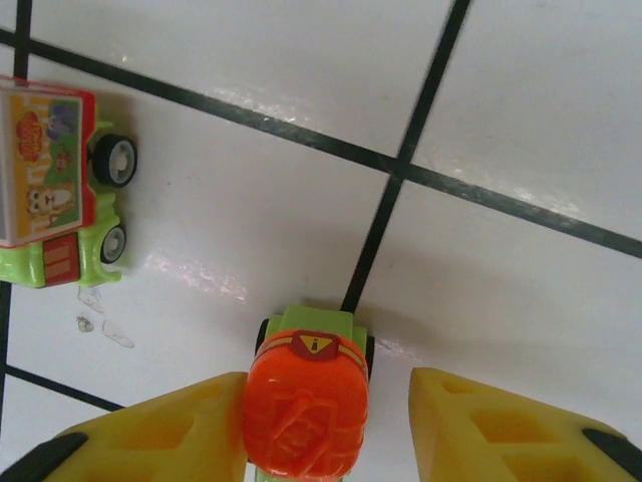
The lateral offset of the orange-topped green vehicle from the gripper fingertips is 0.5 cm to the left.
